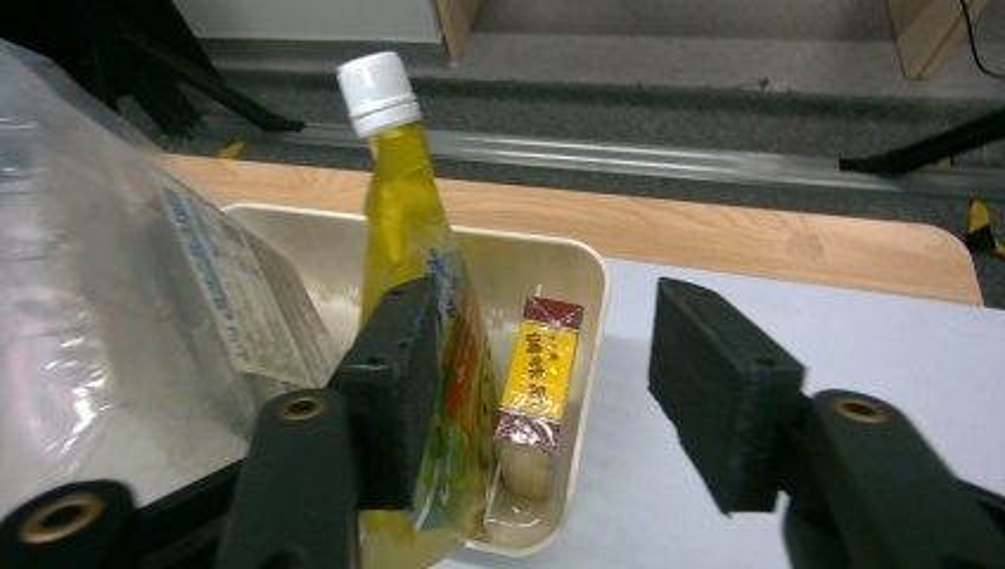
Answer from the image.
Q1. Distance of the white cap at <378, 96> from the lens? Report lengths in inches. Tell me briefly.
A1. The white cap at <378, 96> sits 5.9 inches from the camera.

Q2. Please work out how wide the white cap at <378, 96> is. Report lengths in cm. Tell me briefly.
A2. The width of the white cap at <378, 96> is 1.9 centimetres.

